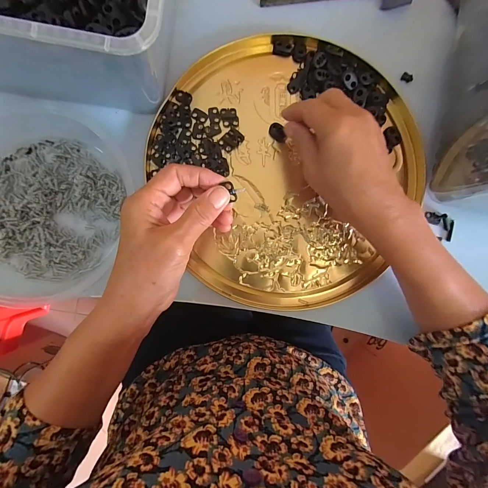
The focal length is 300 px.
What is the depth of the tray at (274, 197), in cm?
33.0
